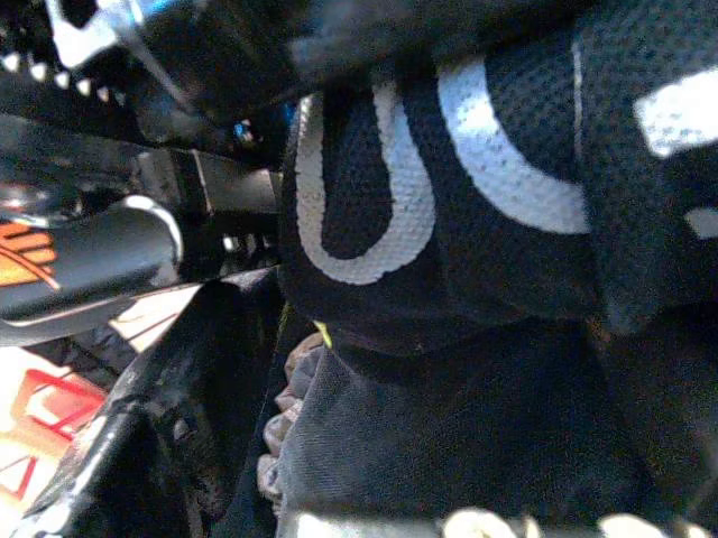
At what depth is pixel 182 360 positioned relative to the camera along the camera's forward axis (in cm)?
6.3

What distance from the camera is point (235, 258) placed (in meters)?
0.07

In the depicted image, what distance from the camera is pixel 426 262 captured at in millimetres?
62

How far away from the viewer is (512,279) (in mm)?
58

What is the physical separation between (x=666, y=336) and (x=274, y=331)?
64mm

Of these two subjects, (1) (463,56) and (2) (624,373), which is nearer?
(1) (463,56)

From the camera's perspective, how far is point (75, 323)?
7.1cm

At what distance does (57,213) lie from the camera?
5.6 cm

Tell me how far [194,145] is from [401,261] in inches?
1.39

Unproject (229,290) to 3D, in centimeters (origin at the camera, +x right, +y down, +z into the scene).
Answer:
(-2.1, 0.5, 7.5)

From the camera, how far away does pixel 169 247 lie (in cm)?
6.0

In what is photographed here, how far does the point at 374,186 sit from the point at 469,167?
0.043 ft

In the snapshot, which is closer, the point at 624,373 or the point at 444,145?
the point at 444,145

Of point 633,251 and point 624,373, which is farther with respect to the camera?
point 624,373

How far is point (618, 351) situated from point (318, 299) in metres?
0.05

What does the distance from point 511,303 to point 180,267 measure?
4.5 centimetres

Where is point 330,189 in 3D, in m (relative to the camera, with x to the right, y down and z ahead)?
(-0.004, -0.010, 0.063)

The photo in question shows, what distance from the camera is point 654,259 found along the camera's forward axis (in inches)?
2.02

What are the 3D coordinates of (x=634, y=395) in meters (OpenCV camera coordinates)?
(0.046, 0.022, 0.076)

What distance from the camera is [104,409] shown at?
2.24 inches
